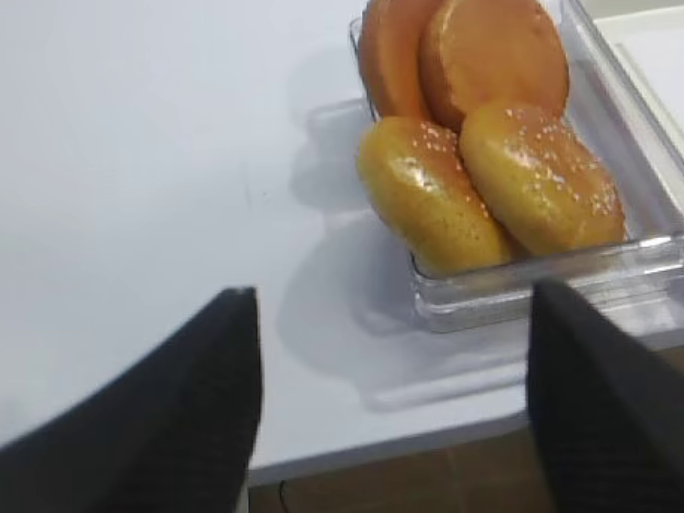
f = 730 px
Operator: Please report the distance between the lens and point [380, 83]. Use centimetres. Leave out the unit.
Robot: 36
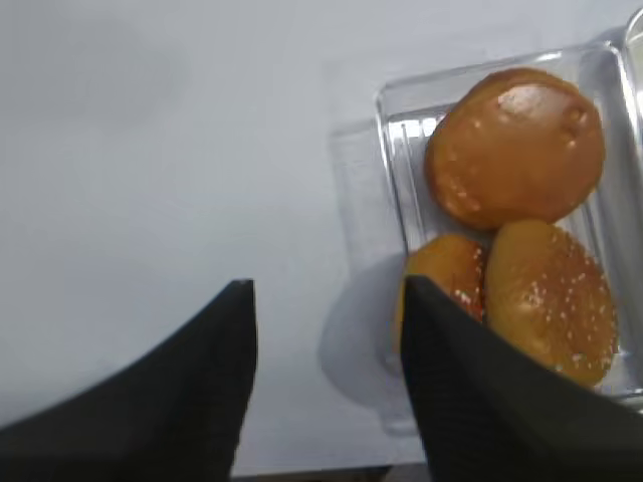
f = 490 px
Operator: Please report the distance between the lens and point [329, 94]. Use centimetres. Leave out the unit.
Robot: 33
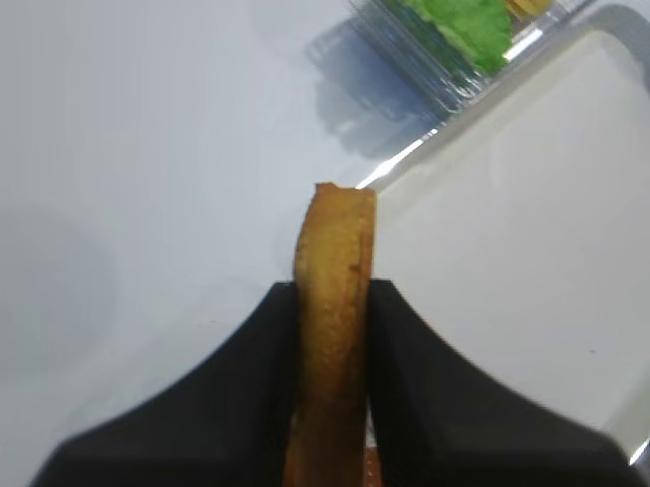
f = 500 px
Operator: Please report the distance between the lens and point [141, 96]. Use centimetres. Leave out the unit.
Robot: 38
